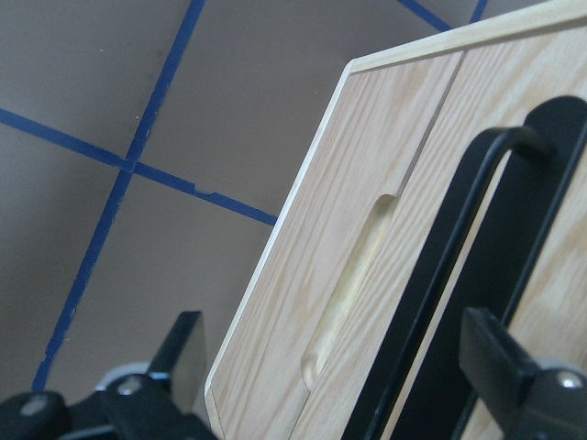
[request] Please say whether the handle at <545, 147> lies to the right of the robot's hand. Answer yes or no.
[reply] yes
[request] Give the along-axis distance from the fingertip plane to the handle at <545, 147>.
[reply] 0.6 cm
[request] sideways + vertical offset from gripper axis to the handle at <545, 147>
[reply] 7.4 cm to the right, then 6.4 cm up
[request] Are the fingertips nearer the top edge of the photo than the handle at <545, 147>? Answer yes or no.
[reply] no
